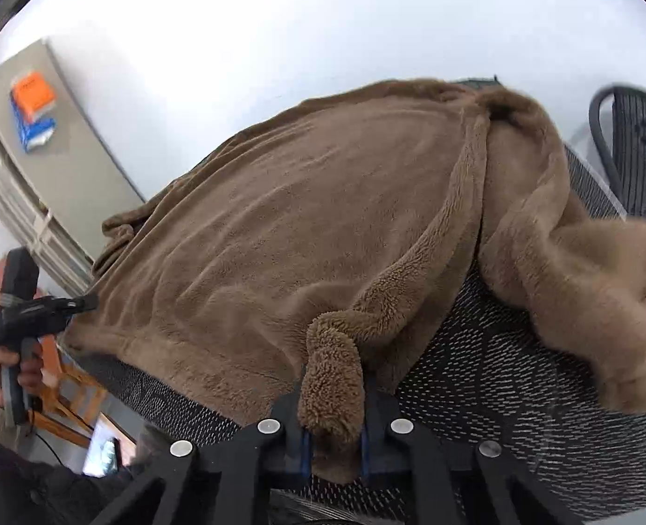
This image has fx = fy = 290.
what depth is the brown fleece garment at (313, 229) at 0.21 m
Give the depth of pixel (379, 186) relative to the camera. 0.22 m
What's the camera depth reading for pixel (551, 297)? 0.09 m
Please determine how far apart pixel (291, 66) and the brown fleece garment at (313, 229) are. 0.58 m
